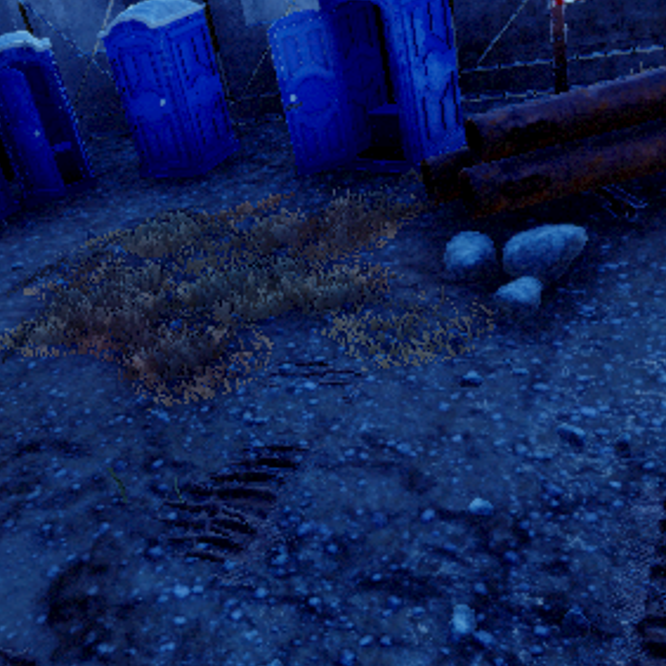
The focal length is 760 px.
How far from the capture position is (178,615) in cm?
419

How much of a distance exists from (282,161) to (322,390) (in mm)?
5663

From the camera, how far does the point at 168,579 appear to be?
14.5 ft

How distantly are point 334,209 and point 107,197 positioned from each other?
3969mm

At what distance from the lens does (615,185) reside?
7.80m

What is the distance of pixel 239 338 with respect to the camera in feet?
21.2

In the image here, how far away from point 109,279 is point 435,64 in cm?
453

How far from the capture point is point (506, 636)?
153 inches

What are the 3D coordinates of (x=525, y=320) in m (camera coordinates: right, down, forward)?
(1.44, -0.13, 6.01)

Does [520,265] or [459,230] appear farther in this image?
[459,230]

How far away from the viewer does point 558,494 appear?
4.53m

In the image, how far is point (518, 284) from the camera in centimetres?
603

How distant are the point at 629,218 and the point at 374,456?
12.1 feet

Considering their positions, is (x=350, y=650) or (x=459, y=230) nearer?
(x=350, y=650)

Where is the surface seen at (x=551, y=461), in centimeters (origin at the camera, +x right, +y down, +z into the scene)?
(125, 73, 472)

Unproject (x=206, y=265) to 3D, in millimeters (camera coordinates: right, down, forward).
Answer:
(-1370, -742, 7891)

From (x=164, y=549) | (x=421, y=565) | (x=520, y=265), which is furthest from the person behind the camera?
(x=520, y=265)

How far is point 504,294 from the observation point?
19.6 ft

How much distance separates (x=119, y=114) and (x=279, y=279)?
871 cm

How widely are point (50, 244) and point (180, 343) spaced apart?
4241 millimetres

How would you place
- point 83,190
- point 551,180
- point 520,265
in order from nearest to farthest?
point 520,265 → point 551,180 → point 83,190

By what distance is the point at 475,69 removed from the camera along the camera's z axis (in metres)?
11.2

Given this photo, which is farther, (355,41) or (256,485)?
(355,41)
